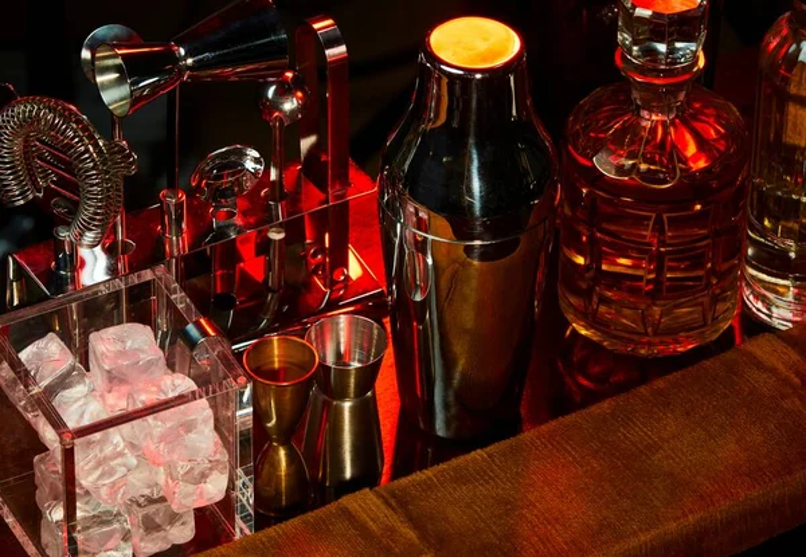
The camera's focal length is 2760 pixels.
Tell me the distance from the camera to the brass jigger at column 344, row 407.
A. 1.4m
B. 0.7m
A. 1.4m
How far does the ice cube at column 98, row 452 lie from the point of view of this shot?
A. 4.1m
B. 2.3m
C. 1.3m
C. 1.3m
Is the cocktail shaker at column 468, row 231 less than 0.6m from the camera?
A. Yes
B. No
B. No
